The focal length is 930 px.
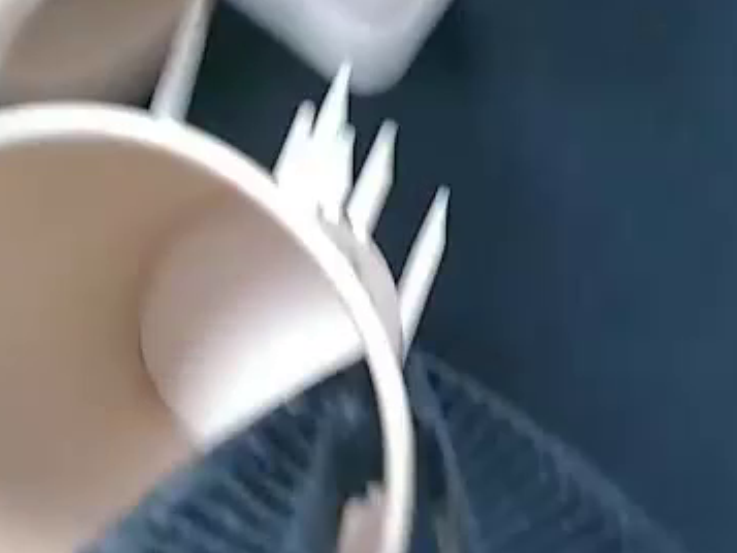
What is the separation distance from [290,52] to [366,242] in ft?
0.226

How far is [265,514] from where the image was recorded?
0.099 meters

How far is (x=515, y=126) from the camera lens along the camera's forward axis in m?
0.324

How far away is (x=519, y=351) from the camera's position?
308 mm

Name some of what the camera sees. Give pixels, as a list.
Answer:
- paper cup [56, 345]

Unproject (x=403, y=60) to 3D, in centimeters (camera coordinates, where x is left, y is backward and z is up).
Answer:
(-1.2, -31.9, 7.4)

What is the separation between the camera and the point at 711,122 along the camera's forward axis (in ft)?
1.123

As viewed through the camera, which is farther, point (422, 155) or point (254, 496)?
point (422, 155)

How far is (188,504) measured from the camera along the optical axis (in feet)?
0.326

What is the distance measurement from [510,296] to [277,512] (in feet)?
0.723

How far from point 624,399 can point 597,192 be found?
0.073m

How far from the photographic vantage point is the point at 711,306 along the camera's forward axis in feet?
1.073

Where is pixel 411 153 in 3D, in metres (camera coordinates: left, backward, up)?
(-0.014, -0.313, 0.041)

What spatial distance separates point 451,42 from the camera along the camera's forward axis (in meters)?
0.324

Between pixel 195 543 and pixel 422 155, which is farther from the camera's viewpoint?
pixel 422 155

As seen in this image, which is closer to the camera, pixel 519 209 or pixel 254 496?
pixel 254 496

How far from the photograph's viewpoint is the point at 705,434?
1.038ft

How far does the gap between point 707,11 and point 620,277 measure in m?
0.117
